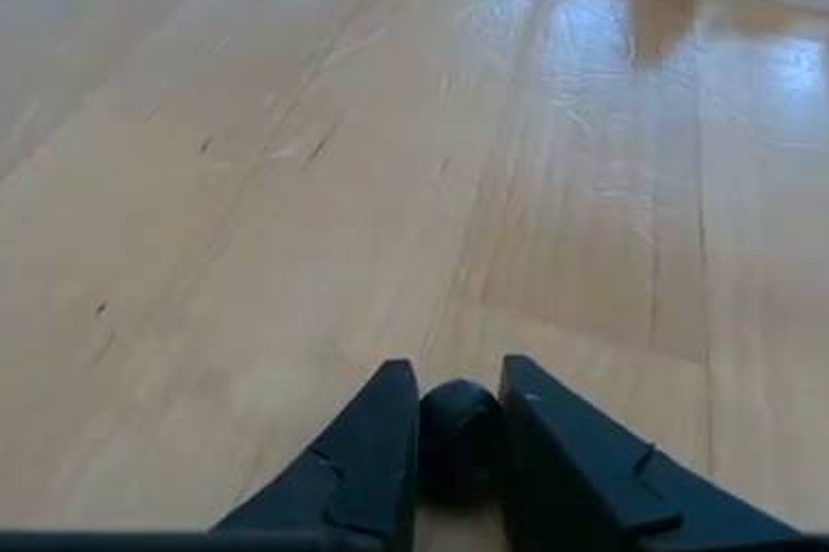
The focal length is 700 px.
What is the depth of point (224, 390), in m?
0.115
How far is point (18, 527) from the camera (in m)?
0.098
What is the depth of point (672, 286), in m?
0.138
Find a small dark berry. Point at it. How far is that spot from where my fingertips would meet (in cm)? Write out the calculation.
Where the fingertips would meet: at (439, 400), depth ≈ 11.0 cm
Small dark berry: at (457, 449), depth ≈ 9.8 cm
Forward = object depth − fingertip depth = 9.8 − 11.0 = -1.2 cm
Right of the fingertips ≈ 0.2 cm
Down from the fingertips ≈ 0.5 cm
Total distance = √(forward² + right² + down²) = √((-1.2)² + 0.2² + 0.5²) = 1.3 cm
